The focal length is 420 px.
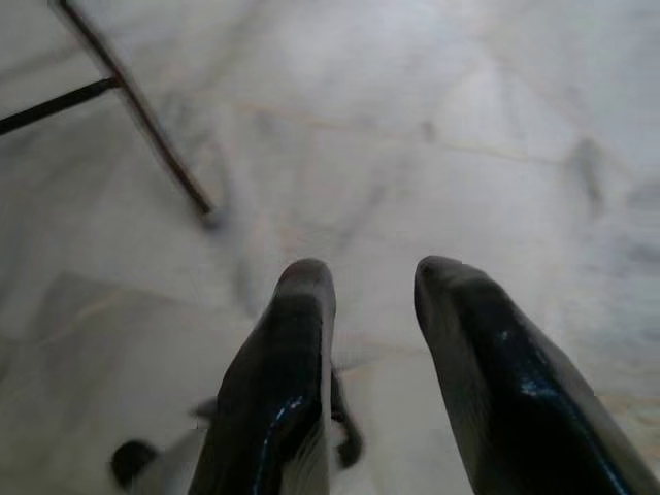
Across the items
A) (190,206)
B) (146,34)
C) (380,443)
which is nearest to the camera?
(380,443)

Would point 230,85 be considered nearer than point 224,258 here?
No

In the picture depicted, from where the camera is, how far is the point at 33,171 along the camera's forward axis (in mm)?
830

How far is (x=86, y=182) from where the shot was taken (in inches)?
31.83

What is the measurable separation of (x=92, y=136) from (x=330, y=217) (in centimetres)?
51.7

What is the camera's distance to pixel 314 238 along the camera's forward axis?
0.653 m

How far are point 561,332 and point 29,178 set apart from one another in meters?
1.010

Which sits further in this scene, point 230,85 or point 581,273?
point 230,85

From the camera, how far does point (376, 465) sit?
0.609 meters

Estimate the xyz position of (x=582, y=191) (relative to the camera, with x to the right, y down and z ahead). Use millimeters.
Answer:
(387, -80, 637)

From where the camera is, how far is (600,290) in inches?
24.19

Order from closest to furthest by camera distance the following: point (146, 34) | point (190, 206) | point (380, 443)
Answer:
point (380, 443)
point (190, 206)
point (146, 34)

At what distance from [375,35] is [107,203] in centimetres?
59.8

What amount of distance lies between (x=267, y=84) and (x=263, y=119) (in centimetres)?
7.9

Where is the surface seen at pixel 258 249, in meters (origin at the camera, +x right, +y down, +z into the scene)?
(-0.115, 0.009, 0.658)

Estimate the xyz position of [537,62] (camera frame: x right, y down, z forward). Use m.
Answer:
(0.366, -0.320, 0.730)

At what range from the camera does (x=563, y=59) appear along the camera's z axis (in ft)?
2.417

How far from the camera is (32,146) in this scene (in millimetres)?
830

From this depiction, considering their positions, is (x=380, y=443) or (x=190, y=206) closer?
(x=380, y=443)

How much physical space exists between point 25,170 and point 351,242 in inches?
27.16

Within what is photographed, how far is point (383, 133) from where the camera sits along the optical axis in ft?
2.249

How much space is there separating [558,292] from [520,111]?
29.9 centimetres

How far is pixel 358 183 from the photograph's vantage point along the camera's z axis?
26.12 inches
